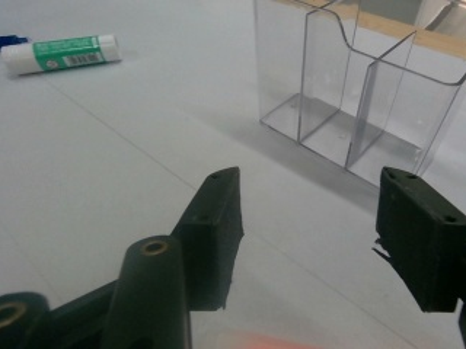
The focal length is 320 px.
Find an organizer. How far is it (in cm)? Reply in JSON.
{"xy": [364, 71], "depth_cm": 16.6}
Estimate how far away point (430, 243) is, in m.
0.073
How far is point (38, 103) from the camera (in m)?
0.271
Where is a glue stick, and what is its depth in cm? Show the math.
Position in the image: (47, 55)
Endpoints: (59, 39), (62, 68)
Span in pixels = √((62 − 59)² + (68 − 39)²) = 29 px
Actual span ≈ 2.6 cm
Depth = focal length × actual span / span in pixels = 320 × 2.6 / 29 = 28.7 cm
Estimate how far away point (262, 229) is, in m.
0.191
